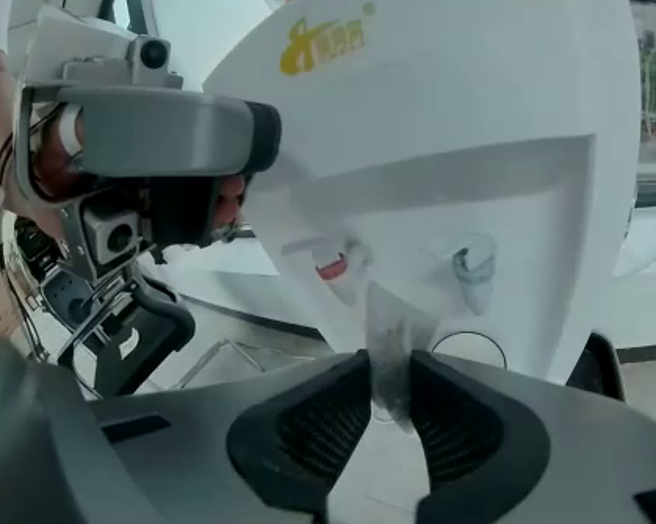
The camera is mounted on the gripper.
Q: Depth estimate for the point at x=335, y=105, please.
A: 0.118 meters.
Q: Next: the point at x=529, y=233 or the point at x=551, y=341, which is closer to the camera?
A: The point at x=529, y=233.
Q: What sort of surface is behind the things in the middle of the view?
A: It is a smooth, glossy white panel with a recessed area.
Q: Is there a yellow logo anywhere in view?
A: Yes, there is a yellow logo near the top of the white panel.
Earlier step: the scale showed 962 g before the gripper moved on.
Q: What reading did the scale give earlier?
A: 962 g
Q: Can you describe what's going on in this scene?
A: A gripper with black ribbed fingers is holding a translucent, greyish item in front of a large white machine-like panel. The panel has a yellow logo near the top and two small spouts, one with red and one with blue-grey. On the left, a hand is holding another grey device fitted with cameras.
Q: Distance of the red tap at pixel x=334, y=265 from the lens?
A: 0.169 meters.
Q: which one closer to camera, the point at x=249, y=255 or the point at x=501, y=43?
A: The point at x=501, y=43.
